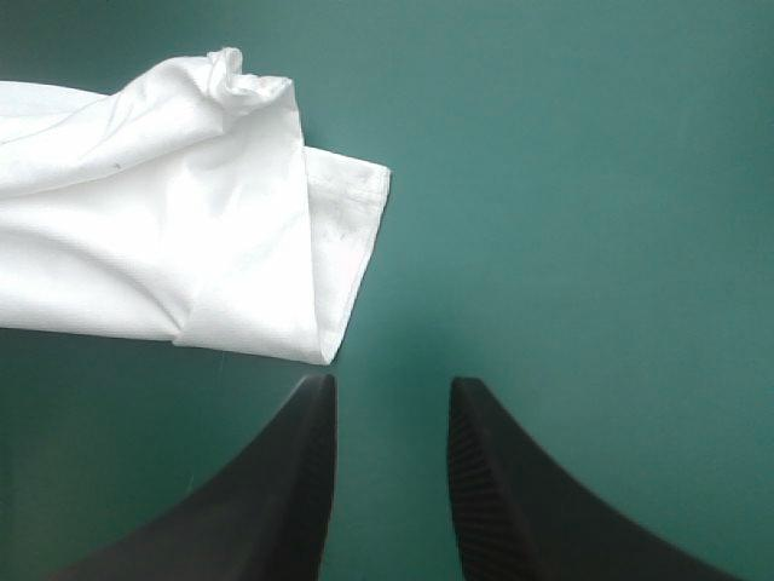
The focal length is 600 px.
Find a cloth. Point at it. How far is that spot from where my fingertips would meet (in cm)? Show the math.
Where the fingertips would meet: pixel (391, 420), depth ≈ 12.2 cm
Cloth: pixel (171, 212), depth ≈ 30.5 cm
Forward = object depth - fingertip depth = 30.5 - 12.2 = 18.3 cm
Right of the fingertips ≈ -11.0 cm
Down from the fingertips ≈ -5.8 cm
Distance = sqrt(forward^2 + right^2 + down^2) = sqrt(18.3^2 + (-11.0)^2 + (-5.8)^2) = 22.1 cm
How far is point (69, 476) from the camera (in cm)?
32.8
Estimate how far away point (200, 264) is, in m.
0.307
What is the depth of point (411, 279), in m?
0.330
